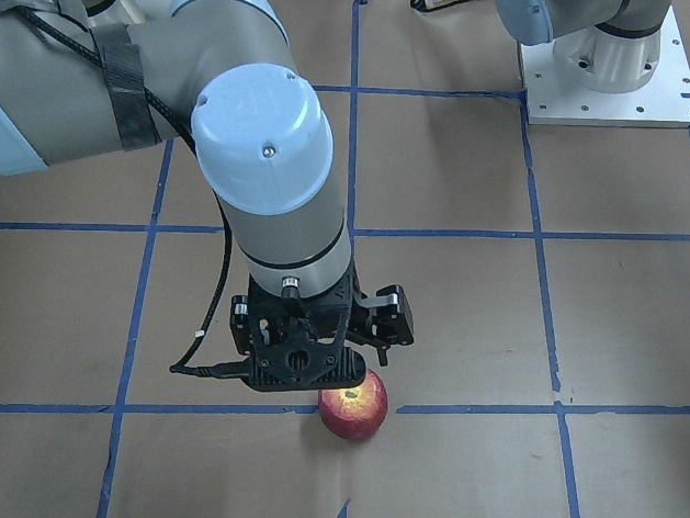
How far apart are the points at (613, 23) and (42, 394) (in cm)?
84.0
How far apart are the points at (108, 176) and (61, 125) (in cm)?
54.9
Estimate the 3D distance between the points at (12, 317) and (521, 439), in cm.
60.6
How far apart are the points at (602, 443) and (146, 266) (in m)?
0.58
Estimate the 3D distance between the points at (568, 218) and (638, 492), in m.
0.36
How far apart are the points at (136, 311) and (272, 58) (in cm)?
50.9
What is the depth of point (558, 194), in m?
1.02
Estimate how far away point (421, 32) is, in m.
1.15
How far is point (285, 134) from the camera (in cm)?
41.8
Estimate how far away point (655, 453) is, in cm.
84.3
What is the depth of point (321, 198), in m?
0.46
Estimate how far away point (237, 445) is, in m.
0.83
